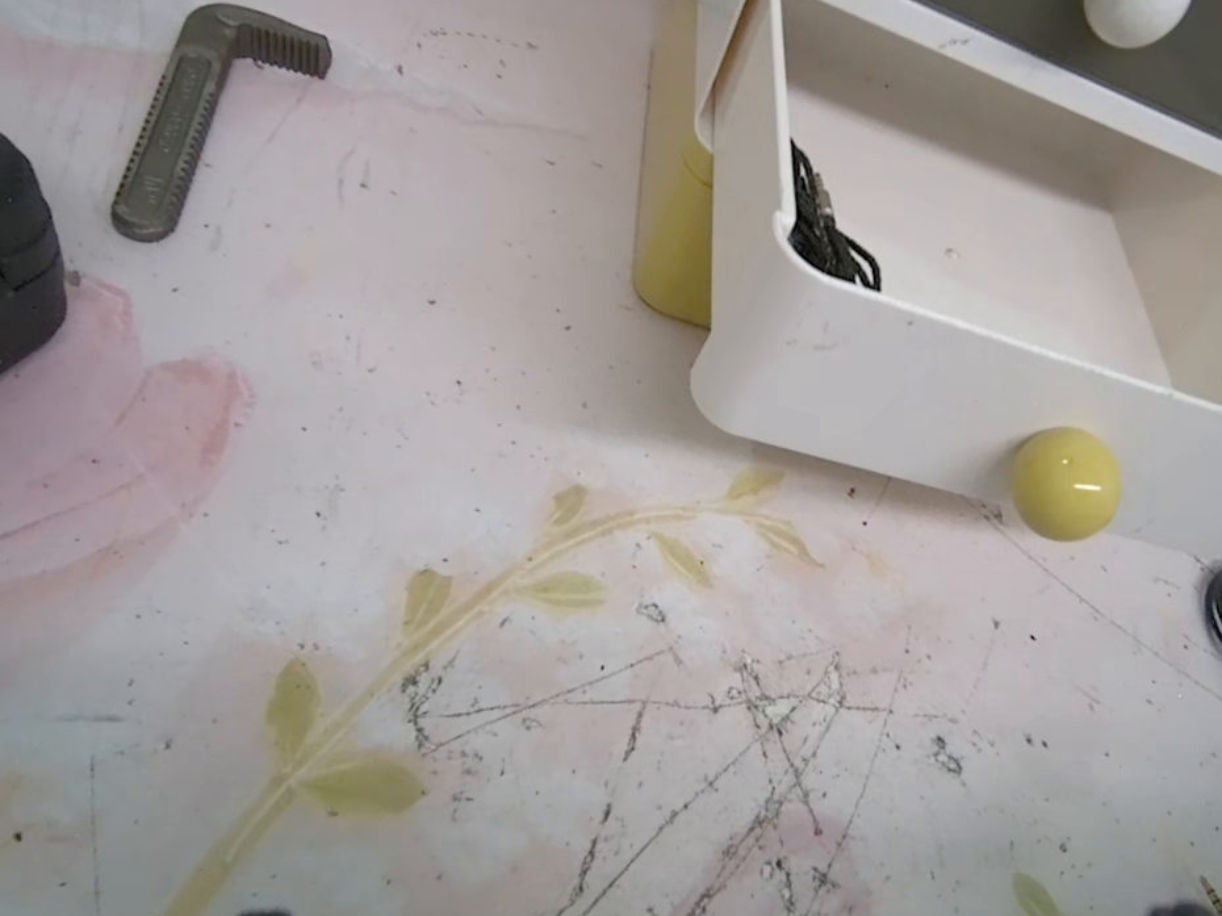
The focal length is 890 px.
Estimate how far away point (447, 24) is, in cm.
42.4
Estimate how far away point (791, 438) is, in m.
0.24
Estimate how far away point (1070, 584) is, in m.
0.38
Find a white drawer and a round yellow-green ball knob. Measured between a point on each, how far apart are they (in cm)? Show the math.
White drawer: at (1091, 296), depth ≈ 34.7 cm
Round yellow-green ball knob: at (1064, 465), depth ≈ 23.3 cm
Difference across the image ≈ 8.2 cm
Depth difference = 34.7 - 23.3 = 11.4 cm
Total distance = √(difference across the image² + depth difference²) = √(8.2² + 11.4²) = 14.0 cm
